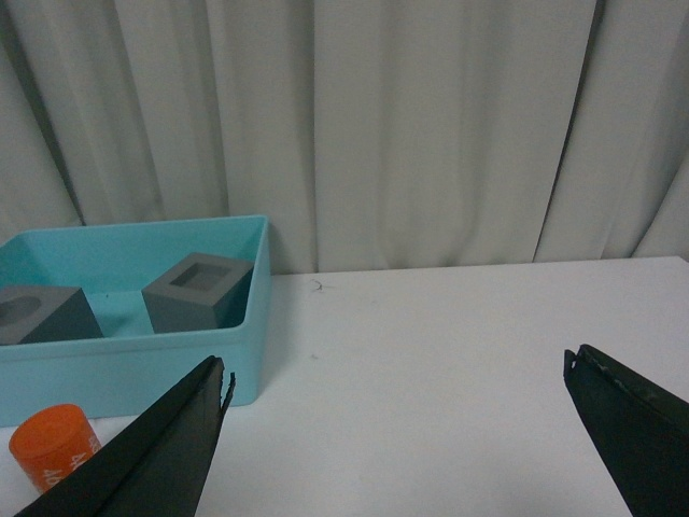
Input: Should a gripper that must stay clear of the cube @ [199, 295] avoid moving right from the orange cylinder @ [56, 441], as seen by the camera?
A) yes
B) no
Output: A
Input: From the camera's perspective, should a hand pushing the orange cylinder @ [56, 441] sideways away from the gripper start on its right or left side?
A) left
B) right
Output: B
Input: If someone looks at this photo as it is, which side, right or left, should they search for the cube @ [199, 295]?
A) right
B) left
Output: B
